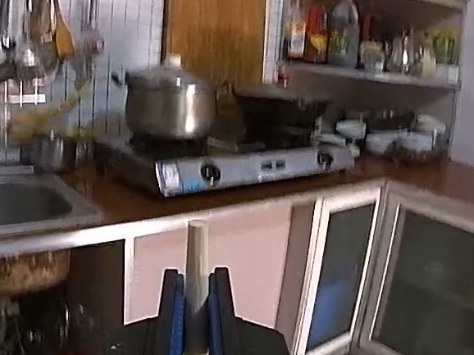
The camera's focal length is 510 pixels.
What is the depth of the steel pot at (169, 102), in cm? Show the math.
Real size ≈ 24.3 cm
Edges: (124, 115), (215, 89)
Size in pixels = √((215 - 124)² + (115 - 89)²) = 95 px
Distance from the camera = focal length · real size / size in pixels = 510 · 24.3 / 95 = 130.5 cm
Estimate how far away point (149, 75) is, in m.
1.28
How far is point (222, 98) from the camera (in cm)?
169.4
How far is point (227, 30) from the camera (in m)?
1.77
